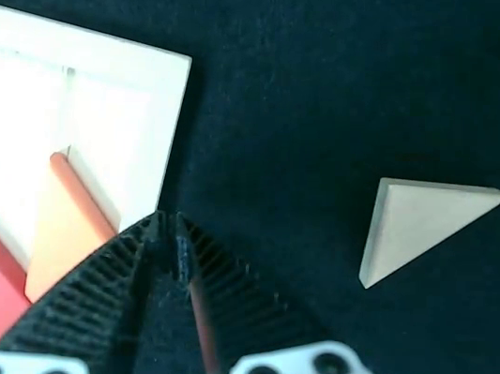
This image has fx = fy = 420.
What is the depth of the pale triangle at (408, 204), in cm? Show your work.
True span ≈ 2.4 cm
Opposite edges: (393, 179), (435, 245)
Span in pixels = √((435 - 393)² + (245 - 179)²) = 78 px
Distance from the camera = focal length · true span / span in pixels = 420 · 2.4 / 78 = 12.9 cm
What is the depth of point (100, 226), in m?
0.134
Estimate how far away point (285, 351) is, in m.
0.080
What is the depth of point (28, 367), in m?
0.075
